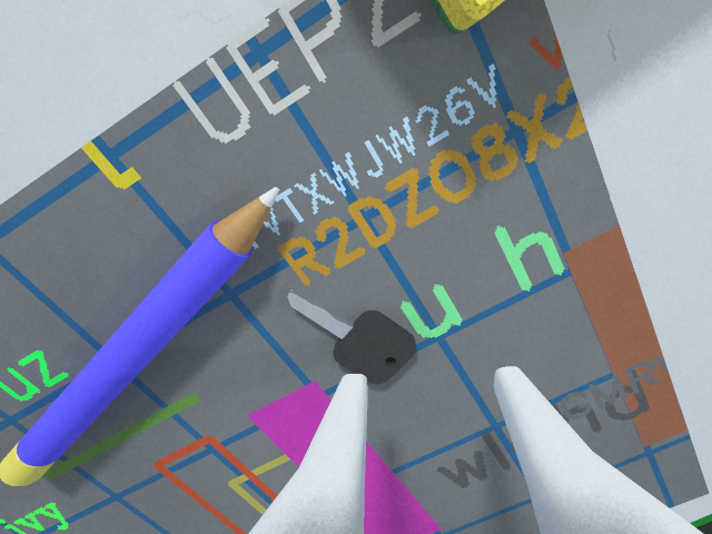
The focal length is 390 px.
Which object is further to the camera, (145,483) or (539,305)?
(145,483)

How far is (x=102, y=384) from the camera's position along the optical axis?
12.7cm

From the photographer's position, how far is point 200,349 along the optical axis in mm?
137

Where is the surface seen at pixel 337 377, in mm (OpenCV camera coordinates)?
(-6, 39, 140)

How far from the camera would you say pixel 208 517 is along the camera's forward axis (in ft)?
0.57

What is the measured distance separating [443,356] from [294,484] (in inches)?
3.08

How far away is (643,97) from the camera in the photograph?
0.10 metres

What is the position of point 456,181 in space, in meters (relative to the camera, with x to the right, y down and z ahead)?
(0.030, -0.025, 0.109)

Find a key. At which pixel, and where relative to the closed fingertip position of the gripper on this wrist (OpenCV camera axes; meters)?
(362, 339), offset (-0.017, -0.006, 0.029)

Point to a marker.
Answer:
[138, 339]

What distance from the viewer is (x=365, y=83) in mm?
100

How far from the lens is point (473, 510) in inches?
6.61

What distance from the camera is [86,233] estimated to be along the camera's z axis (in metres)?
0.12

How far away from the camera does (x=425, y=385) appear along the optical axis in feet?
0.46

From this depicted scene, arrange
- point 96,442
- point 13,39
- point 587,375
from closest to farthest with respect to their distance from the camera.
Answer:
point 13,39 < point 587,375 < point 96,442

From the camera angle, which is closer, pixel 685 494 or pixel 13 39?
pixel 13 39

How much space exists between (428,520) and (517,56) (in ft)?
0.60

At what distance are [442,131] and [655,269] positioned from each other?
0.09 m
